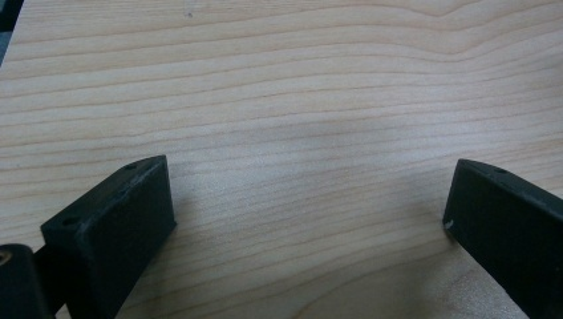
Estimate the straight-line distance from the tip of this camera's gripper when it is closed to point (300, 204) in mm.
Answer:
12

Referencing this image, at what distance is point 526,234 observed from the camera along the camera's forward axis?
0.068 meters

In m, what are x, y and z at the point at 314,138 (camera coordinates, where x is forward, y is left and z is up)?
(0.129, -0.014, 0.009)

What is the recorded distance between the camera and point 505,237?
0.074 meters

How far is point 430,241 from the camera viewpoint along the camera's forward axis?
115mm

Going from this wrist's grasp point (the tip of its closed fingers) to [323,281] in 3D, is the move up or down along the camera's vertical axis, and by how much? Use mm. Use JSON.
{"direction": "down", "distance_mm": 38}

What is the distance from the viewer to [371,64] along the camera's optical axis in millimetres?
146

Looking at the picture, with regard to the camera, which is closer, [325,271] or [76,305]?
[76,305]

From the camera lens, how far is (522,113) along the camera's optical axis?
13.9 centimetres

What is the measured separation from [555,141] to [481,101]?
0.037 meters

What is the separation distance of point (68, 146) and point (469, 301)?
0.173 m

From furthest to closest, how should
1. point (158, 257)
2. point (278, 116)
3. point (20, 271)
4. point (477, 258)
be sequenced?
1. point (278, 116)
2. point (158, 257)
3. point (477, 258)
4. point (20, 271)

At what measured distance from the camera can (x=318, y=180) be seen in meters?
0.122

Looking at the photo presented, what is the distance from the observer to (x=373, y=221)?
117 millimetres

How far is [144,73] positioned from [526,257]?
0.157 meters

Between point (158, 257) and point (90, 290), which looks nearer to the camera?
point (90, 290)

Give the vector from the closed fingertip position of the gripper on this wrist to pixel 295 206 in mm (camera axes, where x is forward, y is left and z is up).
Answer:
(4, 4, -12)

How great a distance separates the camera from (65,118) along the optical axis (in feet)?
0.418

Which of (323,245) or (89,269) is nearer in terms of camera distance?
(89,269)

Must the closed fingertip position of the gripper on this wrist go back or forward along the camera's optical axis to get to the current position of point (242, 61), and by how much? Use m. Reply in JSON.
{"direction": "forward", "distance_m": 0.030}

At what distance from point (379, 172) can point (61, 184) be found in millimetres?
132

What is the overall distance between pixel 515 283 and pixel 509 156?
80mm

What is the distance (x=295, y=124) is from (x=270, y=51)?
44mm

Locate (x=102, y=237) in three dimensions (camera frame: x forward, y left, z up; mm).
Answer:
(62, 39, -17)

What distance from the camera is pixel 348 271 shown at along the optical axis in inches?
4.30

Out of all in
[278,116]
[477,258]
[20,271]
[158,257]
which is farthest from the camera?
[278,116]

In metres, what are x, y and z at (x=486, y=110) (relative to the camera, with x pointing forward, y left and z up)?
(0.139, -0.099, 0.024)
